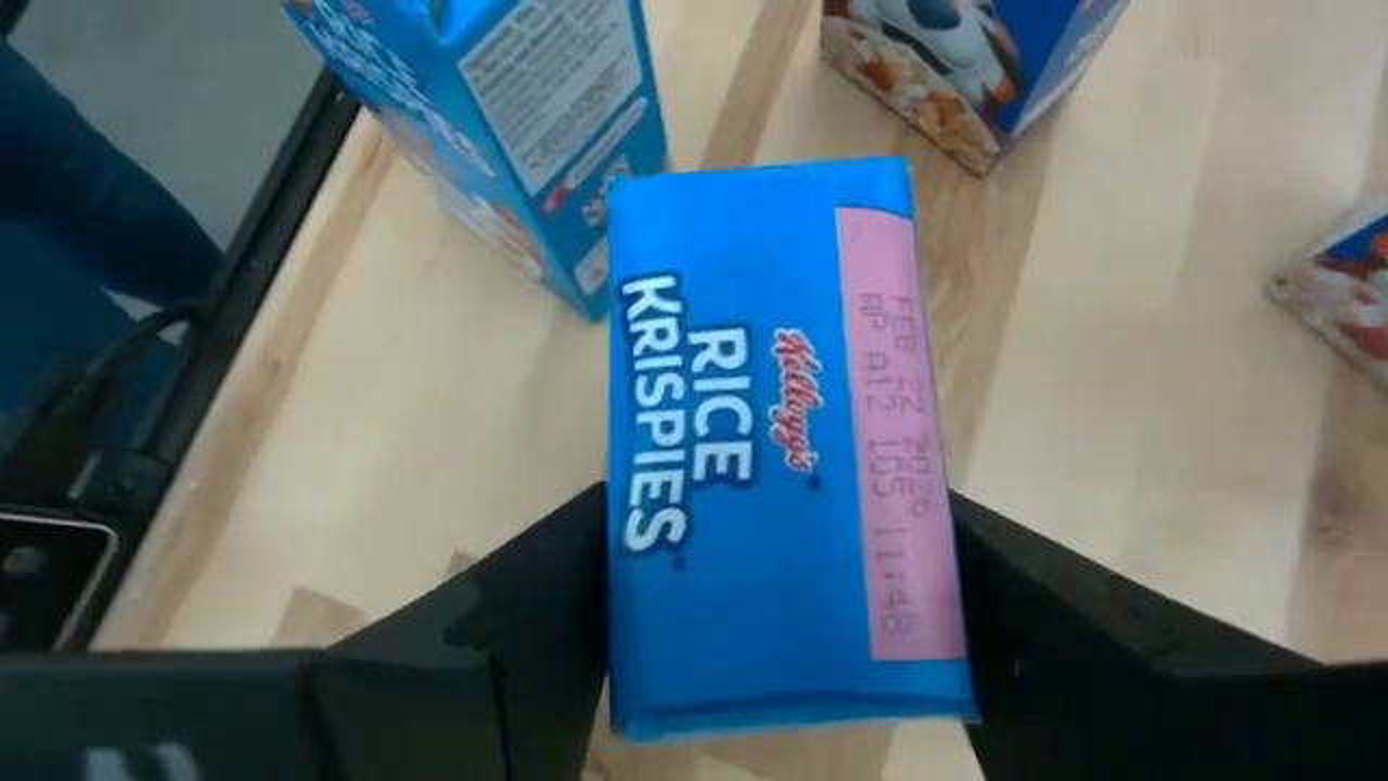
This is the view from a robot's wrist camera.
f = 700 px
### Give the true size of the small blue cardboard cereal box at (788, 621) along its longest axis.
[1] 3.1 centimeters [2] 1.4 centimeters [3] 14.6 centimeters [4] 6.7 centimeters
[4]

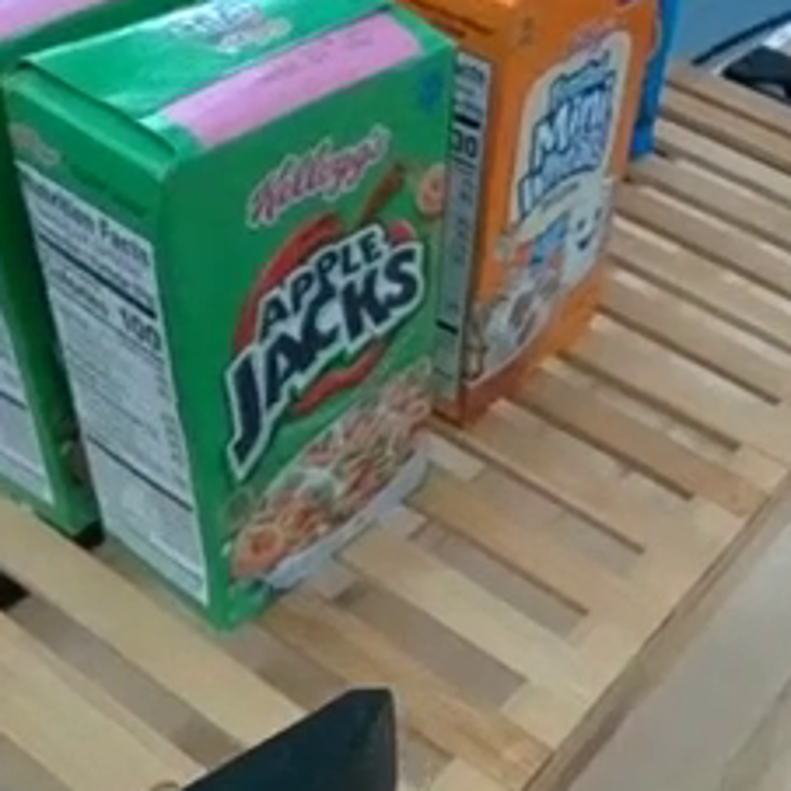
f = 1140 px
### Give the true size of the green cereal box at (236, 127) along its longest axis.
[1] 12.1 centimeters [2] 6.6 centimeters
[1]

